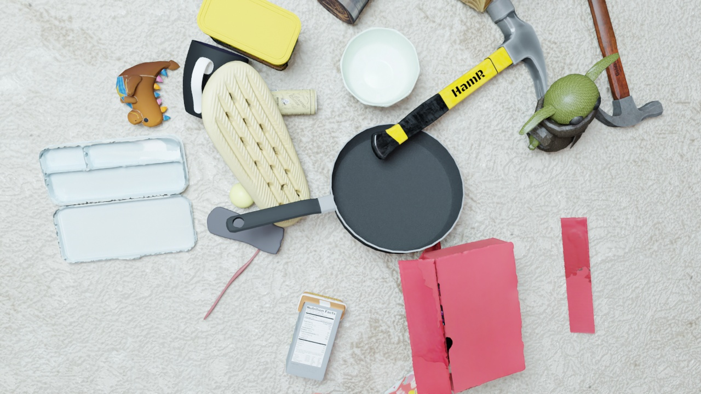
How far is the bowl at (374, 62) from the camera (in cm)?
76.0
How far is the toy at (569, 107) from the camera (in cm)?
76.3
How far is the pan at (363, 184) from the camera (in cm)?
74.5
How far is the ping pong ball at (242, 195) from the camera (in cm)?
77.5
